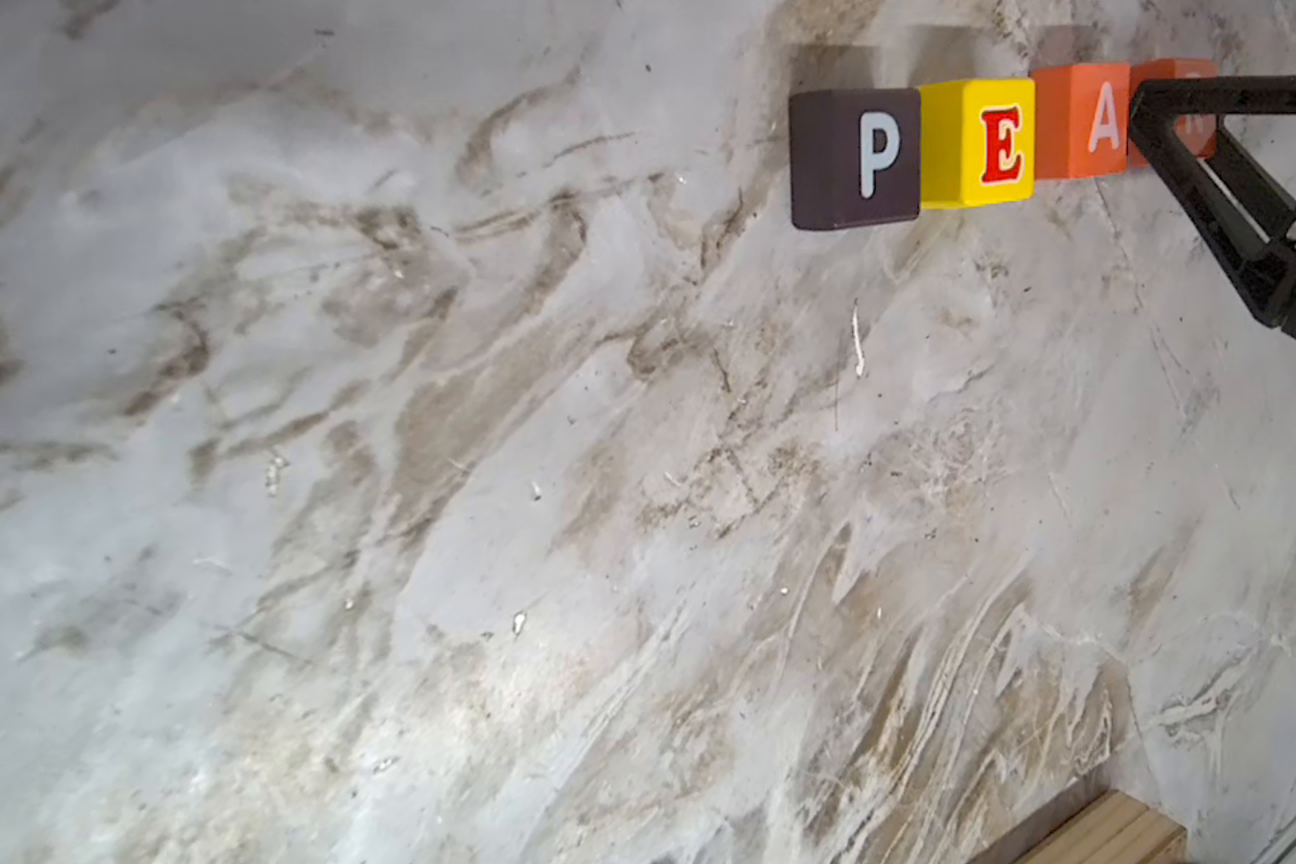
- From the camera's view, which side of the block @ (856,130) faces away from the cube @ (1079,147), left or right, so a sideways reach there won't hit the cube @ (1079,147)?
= left
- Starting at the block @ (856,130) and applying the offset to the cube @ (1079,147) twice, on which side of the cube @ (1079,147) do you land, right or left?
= right
